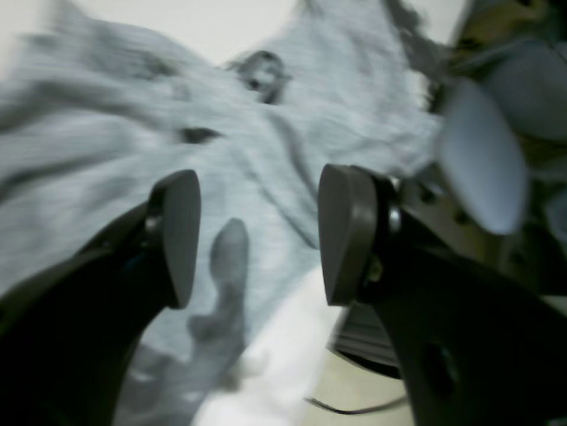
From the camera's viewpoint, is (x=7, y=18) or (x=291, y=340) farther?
(x=291, y=340)

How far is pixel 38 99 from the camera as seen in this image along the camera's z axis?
0.170 meters

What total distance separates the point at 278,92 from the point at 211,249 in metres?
0.135

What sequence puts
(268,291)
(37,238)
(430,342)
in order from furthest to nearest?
1. (268,291)
2. (37,238)
3. (430,342)

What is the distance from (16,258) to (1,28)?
12.7 centimetres

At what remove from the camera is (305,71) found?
27.3cm

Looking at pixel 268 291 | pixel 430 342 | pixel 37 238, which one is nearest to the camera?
pixel 430 342

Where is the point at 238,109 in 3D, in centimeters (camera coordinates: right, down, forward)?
(-3.3, -7.4, 23.0)

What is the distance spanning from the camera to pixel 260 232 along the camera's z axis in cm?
23.0

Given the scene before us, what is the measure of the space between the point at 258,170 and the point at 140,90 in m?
0.092

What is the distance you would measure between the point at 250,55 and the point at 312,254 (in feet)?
0.531

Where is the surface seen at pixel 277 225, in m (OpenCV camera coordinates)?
(-0.005, 0.009, 0.237)

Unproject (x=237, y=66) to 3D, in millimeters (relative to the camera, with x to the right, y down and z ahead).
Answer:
(-35, -110, 241)

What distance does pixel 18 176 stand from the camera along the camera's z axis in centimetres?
16.3

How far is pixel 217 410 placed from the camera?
208 mm

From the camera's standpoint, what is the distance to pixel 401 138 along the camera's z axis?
0.324 metres

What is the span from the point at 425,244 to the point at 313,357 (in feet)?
0.670

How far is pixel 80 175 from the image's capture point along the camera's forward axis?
0.179 metres

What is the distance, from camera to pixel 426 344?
0.242 ft

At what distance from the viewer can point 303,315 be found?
0.250 m

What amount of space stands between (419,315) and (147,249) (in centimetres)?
6.8

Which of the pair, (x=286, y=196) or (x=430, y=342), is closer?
(x=430, y=342)
